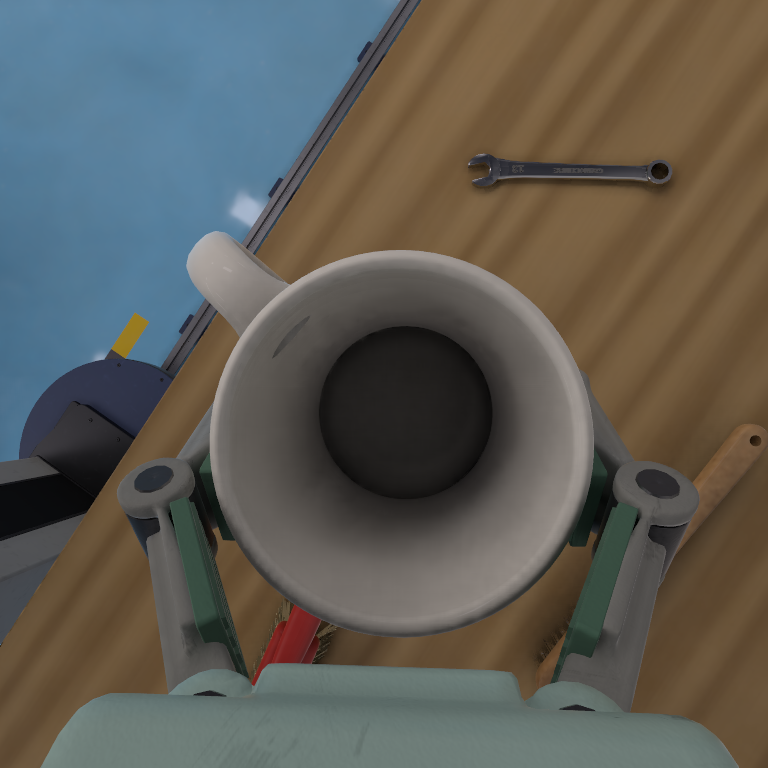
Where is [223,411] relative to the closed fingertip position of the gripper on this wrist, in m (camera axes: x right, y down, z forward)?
(-0.039, -0.003, -0.039)

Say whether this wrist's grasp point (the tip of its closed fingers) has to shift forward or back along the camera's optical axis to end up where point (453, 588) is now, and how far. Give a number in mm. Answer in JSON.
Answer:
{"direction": "back", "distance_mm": 31}

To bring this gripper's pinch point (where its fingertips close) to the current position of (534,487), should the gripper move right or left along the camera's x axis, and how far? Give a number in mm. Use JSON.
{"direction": "right", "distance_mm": 31}

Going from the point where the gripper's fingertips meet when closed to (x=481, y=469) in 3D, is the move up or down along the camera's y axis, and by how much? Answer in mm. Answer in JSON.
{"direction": "down", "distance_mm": 22}

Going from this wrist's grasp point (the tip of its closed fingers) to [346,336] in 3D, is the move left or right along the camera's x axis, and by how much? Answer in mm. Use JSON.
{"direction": "left", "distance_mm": 18}

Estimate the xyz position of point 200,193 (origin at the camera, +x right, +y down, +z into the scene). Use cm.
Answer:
(-51.2, -53.1, 129.5)

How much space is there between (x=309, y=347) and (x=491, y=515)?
0.231ft

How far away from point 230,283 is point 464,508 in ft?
0.323

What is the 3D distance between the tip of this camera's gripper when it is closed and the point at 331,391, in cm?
5.6

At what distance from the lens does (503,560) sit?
10.4 cm

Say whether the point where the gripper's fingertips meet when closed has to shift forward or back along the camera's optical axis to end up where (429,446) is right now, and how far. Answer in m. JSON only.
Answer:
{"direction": "forward", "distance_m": 0.047}

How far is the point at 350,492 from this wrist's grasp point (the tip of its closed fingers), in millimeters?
49

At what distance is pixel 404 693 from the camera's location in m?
0.055

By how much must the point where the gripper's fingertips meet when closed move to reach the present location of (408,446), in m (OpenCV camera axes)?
(0.004, 0.016, 0.047)

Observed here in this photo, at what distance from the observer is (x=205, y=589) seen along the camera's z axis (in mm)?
77

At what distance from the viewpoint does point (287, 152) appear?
128.5 cm

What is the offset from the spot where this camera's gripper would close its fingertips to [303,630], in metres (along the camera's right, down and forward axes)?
(-0.064, 0.171, 0.203)

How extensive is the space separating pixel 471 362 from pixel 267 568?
113 millimetres

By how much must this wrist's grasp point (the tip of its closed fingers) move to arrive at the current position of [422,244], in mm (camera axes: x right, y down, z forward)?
(29, -134, 282)

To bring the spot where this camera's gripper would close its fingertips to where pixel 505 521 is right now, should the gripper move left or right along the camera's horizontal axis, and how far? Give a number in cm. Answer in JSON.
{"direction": "right", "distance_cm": 2.6}
